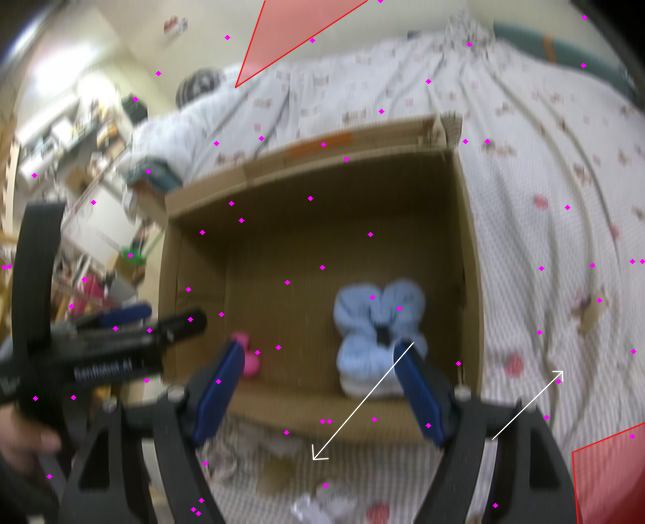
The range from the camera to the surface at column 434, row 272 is 218 millimeters.
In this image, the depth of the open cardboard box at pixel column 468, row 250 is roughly 129 millimeters.
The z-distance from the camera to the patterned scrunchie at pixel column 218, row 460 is 223 millimeters.
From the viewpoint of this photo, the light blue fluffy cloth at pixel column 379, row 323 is 203 millimeters away.
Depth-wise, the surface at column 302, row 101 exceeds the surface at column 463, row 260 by 524 millimeters.
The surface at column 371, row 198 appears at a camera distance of 208 millimeters.
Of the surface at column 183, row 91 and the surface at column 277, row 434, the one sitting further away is the surface at column 183, row 91.
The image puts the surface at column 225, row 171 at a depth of 329 millimeters.
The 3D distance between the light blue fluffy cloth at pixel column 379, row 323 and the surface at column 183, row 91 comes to 1130 millimeters.
